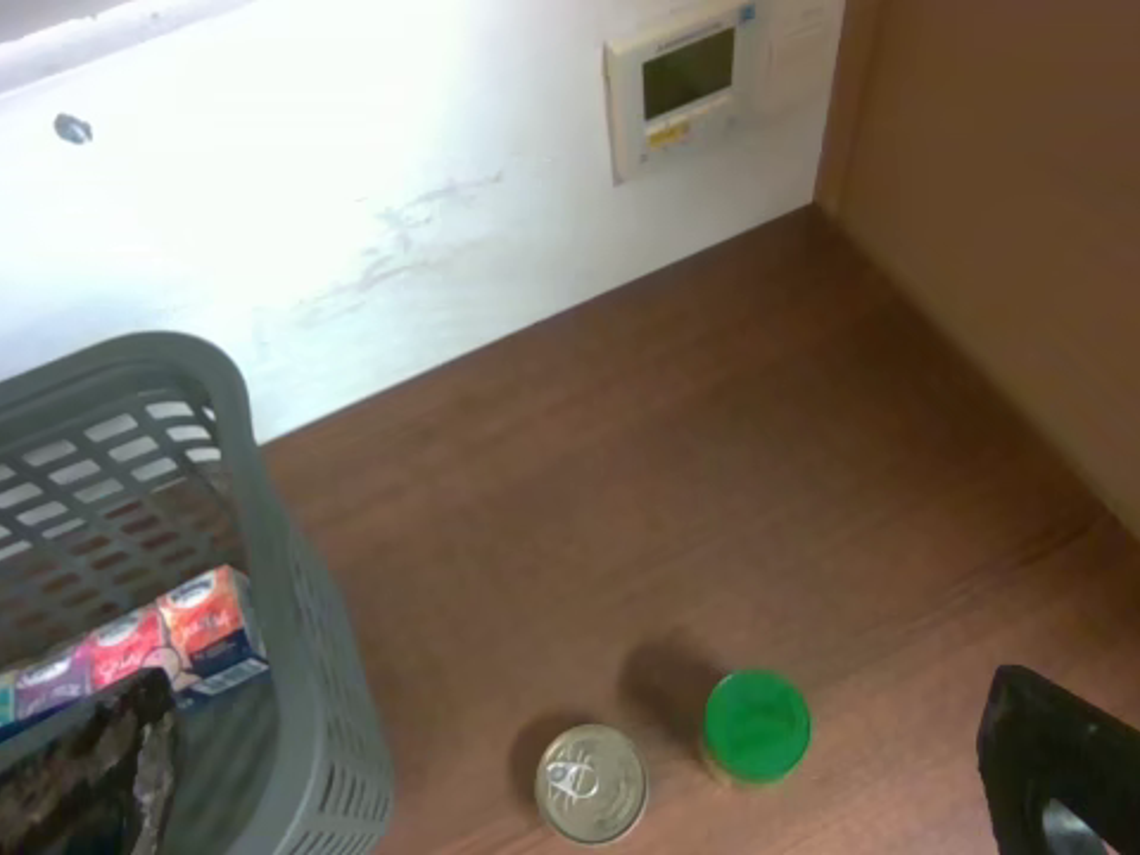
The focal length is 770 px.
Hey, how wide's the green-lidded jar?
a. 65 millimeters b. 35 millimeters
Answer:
a
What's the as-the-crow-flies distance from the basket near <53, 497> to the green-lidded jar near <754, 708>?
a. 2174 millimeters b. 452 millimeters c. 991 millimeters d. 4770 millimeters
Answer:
b
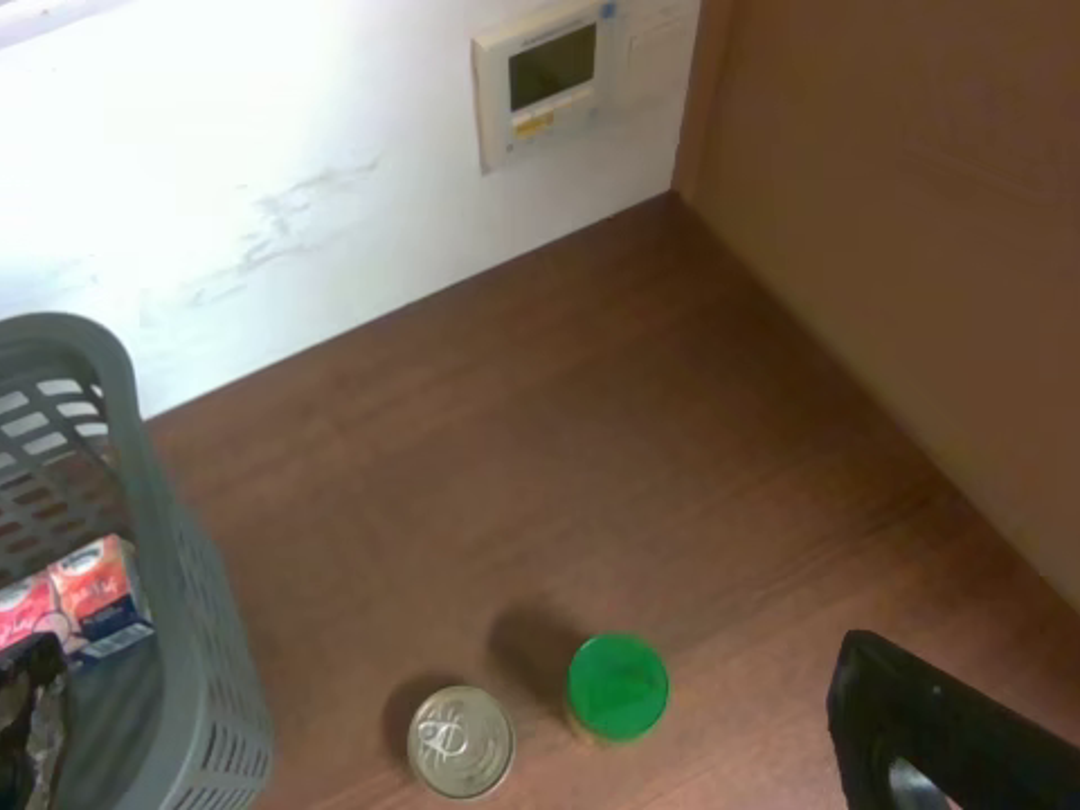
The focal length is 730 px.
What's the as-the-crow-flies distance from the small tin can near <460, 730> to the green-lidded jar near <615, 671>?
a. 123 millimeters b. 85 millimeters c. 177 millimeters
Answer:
a
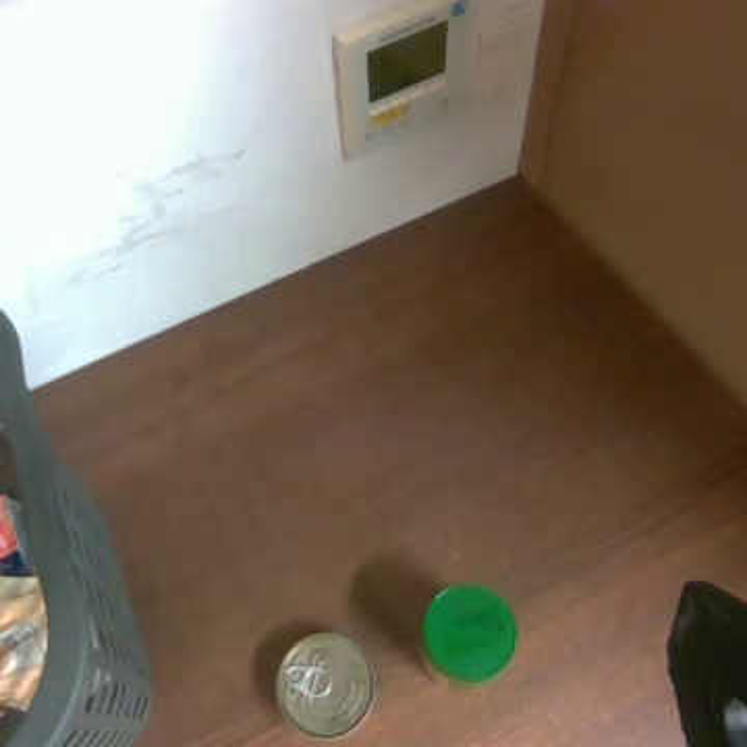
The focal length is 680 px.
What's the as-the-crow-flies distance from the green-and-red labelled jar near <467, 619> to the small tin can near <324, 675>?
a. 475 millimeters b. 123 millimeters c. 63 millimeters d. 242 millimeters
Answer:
b
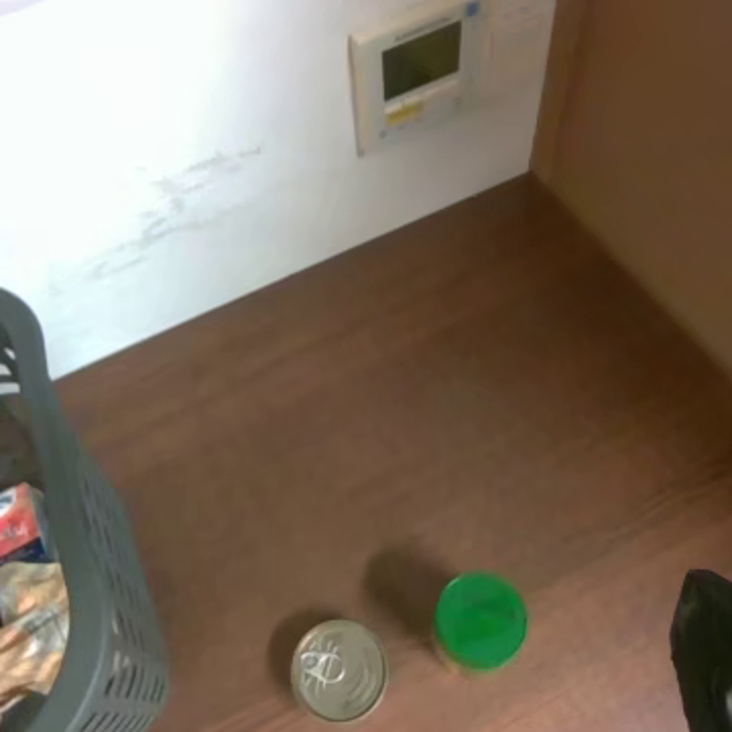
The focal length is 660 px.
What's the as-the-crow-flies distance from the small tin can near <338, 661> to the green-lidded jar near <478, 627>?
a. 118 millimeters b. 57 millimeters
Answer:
a
